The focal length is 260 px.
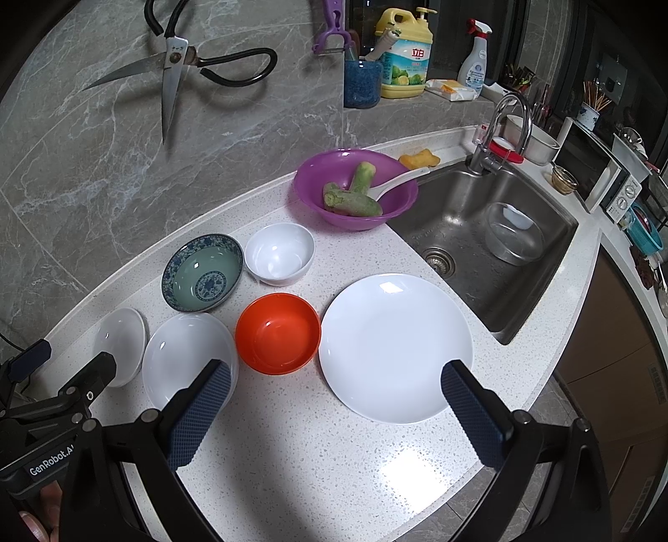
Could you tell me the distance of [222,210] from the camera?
0.40 metres

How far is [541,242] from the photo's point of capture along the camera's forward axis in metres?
0.62

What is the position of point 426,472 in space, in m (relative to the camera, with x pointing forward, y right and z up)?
(0.200, 0.097, -0.197)

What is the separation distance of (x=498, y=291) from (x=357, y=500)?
66.8 cm

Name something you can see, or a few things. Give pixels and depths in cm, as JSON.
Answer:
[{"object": "steel sink", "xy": [473, 281], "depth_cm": 65.9}, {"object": "purple bowl", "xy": [356, 222], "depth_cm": 36.5}, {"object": "large flat plate", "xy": [395, 346], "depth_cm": 28.1}, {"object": "orange bowl", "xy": [278, 334], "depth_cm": 30.7}]

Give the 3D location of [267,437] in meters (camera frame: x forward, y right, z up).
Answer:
(0.231, -0.070, -0.164)

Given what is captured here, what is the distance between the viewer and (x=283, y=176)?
42.6cm

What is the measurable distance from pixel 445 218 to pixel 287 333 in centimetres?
66.8

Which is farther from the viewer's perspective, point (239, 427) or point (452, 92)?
point (452, 92)

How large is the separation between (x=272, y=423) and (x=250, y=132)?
1.313ft

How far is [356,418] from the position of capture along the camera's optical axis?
24.0cm

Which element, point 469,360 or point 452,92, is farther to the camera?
point 452,92

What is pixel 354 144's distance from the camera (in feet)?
1.51

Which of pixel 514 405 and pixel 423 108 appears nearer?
pixel 514 405

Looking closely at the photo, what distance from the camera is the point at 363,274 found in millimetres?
365

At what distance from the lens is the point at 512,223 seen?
2.255 feet

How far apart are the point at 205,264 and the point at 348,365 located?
26.4cm

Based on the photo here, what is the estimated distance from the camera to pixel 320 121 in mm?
381
